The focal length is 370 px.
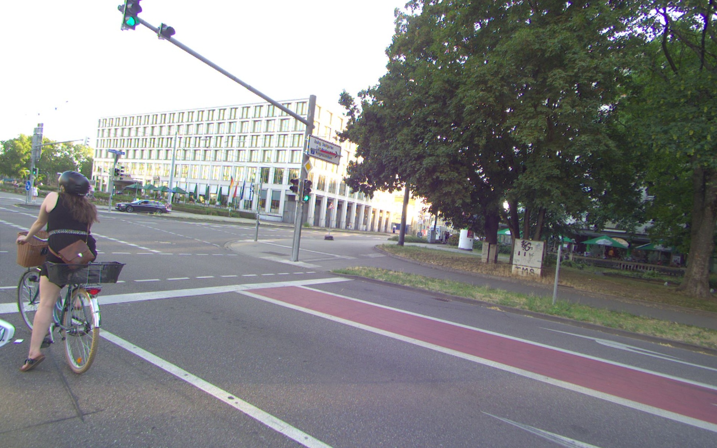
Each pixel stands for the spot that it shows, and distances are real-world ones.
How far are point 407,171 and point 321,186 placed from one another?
60.2 meters

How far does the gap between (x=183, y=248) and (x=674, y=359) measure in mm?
15041

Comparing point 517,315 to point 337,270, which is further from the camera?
point 337,270

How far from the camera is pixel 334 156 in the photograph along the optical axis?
15.3m

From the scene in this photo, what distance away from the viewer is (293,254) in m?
17.0

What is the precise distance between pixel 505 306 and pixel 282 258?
902cm

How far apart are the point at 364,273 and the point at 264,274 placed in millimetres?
3782

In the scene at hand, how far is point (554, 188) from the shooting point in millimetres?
12154

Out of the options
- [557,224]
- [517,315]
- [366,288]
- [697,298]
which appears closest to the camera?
[517,315]

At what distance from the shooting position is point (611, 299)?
1318 cm

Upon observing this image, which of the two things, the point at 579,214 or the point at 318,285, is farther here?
the point at 579,214

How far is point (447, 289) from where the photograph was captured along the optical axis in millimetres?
11220

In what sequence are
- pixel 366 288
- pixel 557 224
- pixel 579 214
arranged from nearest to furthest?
pixel 366 288 < pixel 579 214 < pixel 557 224

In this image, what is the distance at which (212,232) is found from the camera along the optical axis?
23.3 m

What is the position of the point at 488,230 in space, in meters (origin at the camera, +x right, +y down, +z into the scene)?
(7.48, -0.21, 21.49)

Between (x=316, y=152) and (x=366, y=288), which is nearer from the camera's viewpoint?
(x=366, y=288)

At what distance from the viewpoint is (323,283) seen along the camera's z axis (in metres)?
10.5

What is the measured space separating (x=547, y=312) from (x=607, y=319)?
129 centimetres

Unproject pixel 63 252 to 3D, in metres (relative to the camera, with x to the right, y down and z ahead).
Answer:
(-2.50, 0.15, 3.11)

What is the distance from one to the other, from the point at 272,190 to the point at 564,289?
64.5 meters

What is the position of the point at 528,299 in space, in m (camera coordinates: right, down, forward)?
(5.16, 1.94, 11.32)

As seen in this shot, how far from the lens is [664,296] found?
13.9 metres

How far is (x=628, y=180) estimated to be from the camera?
16.3 metres
